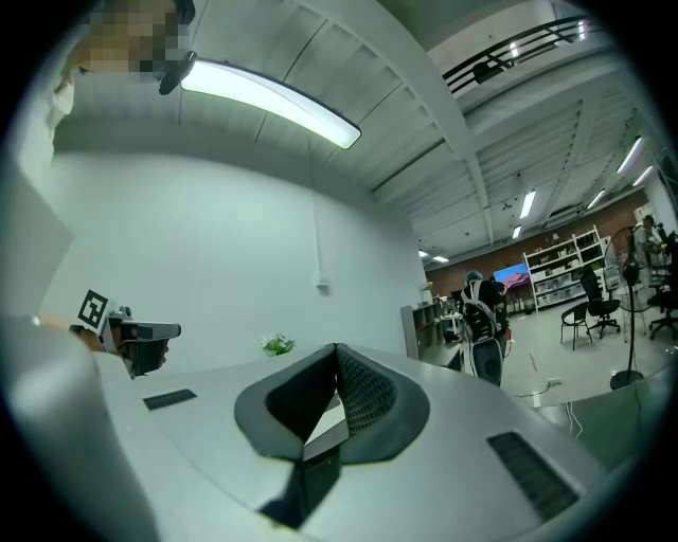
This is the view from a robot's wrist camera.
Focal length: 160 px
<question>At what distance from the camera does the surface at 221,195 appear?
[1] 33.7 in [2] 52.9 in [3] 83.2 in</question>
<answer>1</answer>
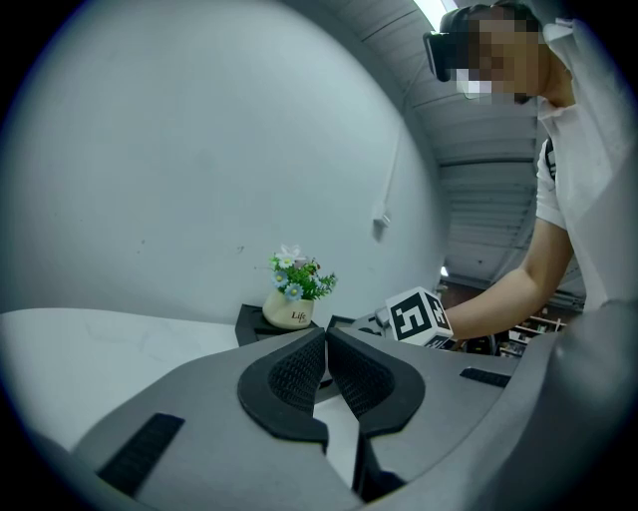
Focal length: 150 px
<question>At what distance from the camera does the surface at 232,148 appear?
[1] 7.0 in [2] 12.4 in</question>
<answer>2</answer>
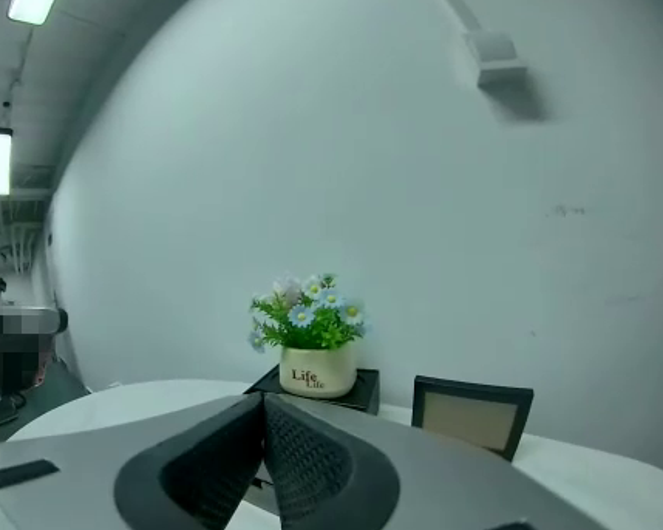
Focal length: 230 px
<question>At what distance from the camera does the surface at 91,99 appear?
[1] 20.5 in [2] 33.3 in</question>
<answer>2</answer>
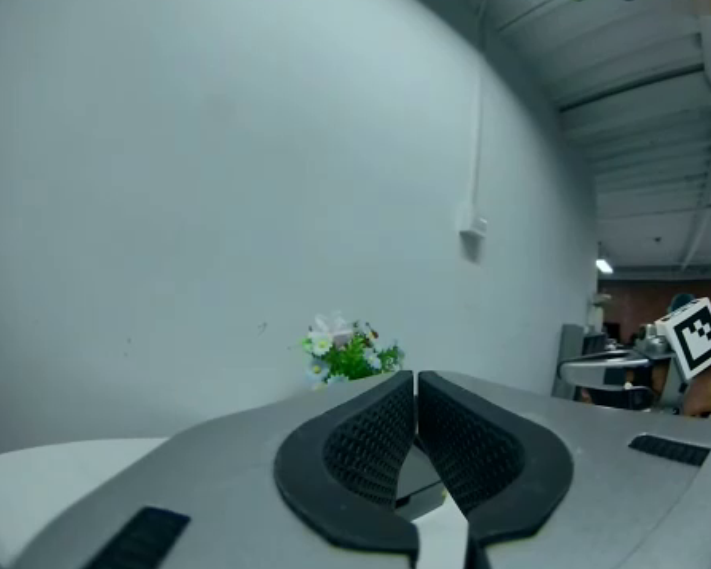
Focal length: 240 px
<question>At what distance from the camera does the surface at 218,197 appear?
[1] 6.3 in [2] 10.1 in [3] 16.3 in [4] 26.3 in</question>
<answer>3</answer>
